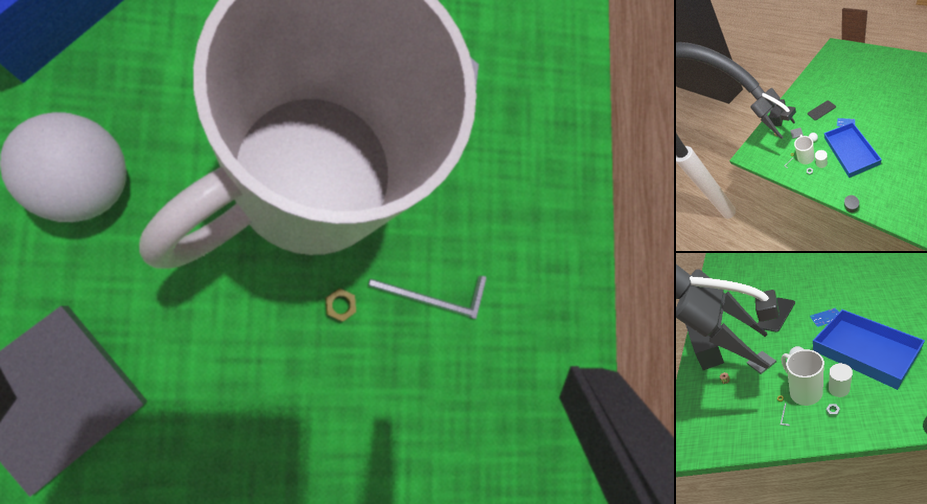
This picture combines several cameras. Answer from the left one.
Estimate the distance between the camera and the surface at (312, 489).
Answer:
~21.5 centimetres
Tell me how far into the scene the mug at (319, 109) sits, measured from the camera.
Answer:
~22.7 centimetres
Under 8.5 centimetres from the camera, the ball at (63, 167)? Return a boolean.
Answer:
False
What's the straight distance from the nut at (350, 306) over to the hex key at (433, 300)?
Answer:
~4.0 centimetres
what's the real distance the mug at (319, 109) to the tile at (57, 398)
Answer:
~16.8 centimetres
please estimate depth for the nut at (350, 306)
Answer:
~21.7 centimetres
Which of these two is further from the camera: the tile at (57, 398), the surface at (234, 90)?
Answer:
The tile at (57, 398)
